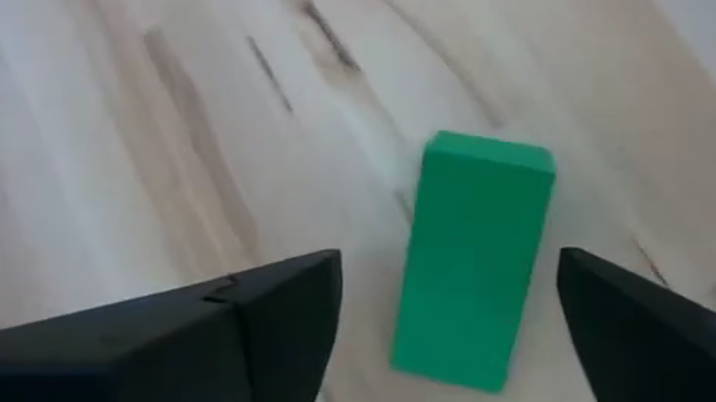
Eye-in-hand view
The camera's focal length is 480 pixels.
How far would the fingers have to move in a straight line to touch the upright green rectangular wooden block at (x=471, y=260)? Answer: Distance is 0.6 cm.
